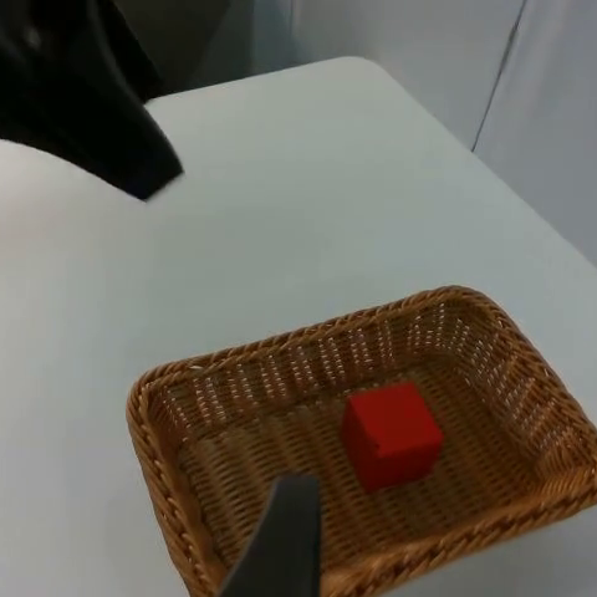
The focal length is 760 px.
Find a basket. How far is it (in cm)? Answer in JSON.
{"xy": [154, 424], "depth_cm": 49.5}
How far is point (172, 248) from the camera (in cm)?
68.3
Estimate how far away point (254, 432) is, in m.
0.548
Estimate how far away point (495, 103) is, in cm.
77.7
